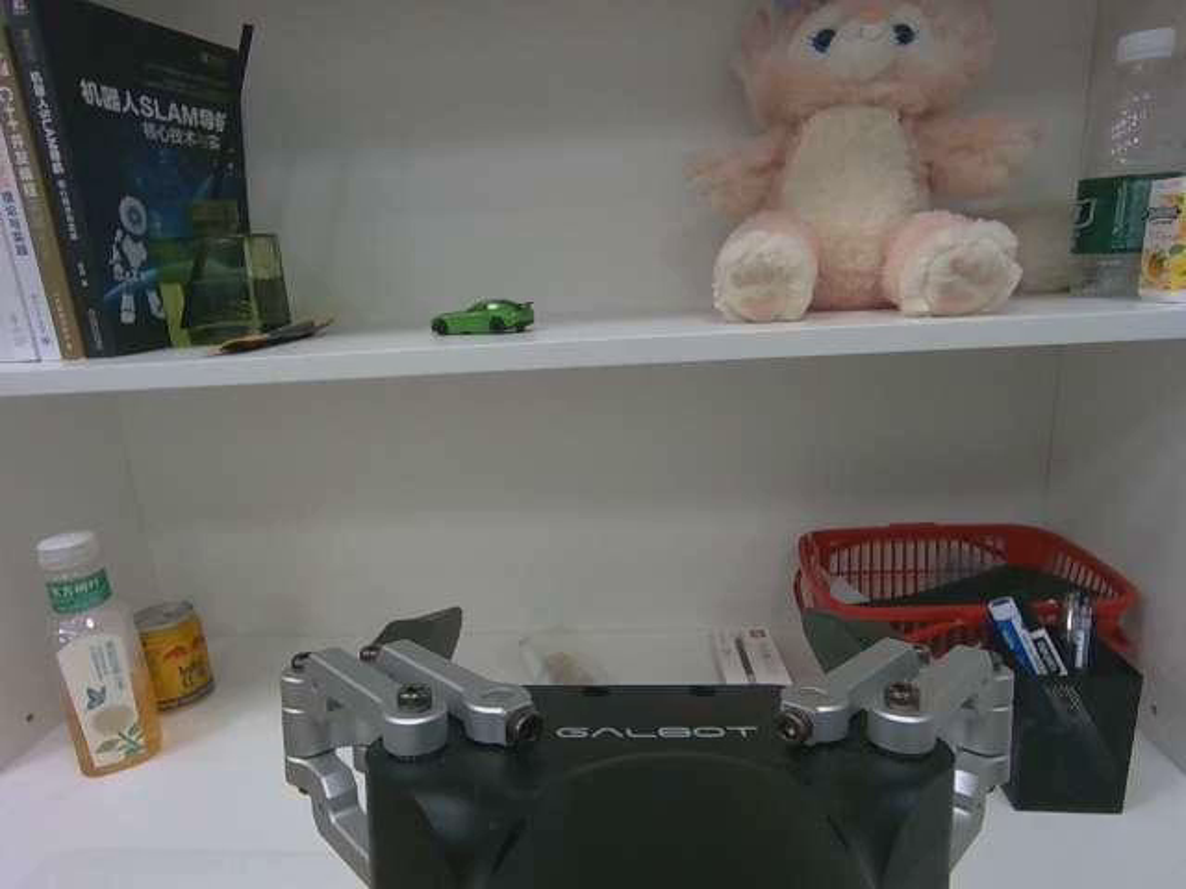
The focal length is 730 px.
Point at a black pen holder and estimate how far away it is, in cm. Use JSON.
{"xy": [1072, 721], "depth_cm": 49.4}
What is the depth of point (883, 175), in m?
0.533
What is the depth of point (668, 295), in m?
0.698
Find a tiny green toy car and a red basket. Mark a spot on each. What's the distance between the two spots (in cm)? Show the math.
Tiny green toy car: at (492, 315), depth ≈ 54.1 cm
Red basket: at (892, 563), depth ≈ 74.0 cm
Offset across the image ≈ 43.4 cm
Depth offset = 74.0 - 54.1 = 19.9 cm
Total distance = √(offset across the image² + depth offset²) = √(43.4² + 19.9²) = 47.7 cm
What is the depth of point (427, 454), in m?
0.759
